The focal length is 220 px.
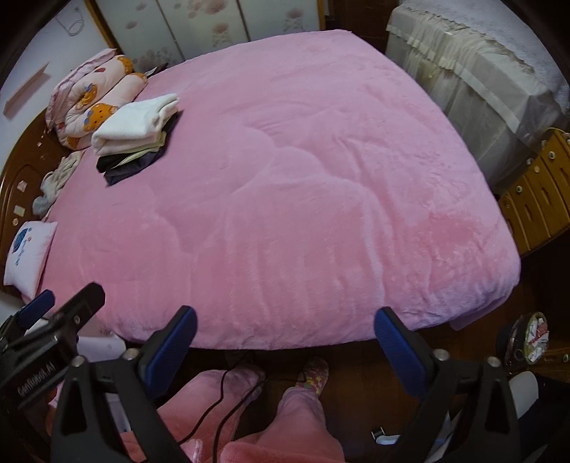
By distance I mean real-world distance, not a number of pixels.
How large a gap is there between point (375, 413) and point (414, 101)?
3.846 ft

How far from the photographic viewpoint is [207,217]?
0.447 metres

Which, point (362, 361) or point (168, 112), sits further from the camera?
point (362, 361)

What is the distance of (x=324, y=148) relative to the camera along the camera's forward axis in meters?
0.469

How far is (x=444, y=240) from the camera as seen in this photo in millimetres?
351

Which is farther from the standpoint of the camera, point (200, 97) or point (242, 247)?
point (200, 97)

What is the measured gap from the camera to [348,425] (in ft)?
2.105

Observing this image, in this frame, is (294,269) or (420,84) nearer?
(294,269)

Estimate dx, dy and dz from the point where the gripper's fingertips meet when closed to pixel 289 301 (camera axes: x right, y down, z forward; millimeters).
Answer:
(5, 60, 233)

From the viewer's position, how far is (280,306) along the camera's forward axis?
0.361 meters

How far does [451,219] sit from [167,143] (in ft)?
2.724

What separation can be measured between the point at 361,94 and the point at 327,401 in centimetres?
112.0

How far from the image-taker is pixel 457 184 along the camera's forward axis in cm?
38.5

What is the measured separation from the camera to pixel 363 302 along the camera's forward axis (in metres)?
0.344

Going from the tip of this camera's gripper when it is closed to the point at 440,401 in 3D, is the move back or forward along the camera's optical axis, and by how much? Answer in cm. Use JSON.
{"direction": "back", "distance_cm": 8.4}

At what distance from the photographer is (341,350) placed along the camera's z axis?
30.48 inches

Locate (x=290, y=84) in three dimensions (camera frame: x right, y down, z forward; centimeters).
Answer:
(1.5, -56.3, 61.9)

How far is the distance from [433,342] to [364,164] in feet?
2.642

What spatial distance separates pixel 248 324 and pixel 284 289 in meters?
0.090

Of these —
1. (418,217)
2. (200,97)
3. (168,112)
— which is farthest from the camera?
(200,97)

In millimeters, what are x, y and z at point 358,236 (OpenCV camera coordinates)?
(130, -15, 381)

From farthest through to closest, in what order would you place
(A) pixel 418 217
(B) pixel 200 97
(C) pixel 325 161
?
(B) pixel 200 97, (C) pixel 325 161, (A) pixel 418 217

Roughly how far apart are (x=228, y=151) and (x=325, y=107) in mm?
305

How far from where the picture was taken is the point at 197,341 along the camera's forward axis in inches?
15.05

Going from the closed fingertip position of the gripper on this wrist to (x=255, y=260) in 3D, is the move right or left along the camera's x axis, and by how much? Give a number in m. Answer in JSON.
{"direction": "left", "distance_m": 0.057}

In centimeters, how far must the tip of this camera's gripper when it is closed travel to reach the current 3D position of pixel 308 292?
23.9

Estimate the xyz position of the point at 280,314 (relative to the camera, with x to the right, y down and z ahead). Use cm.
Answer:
(-1.0, 11.9, 35.9)
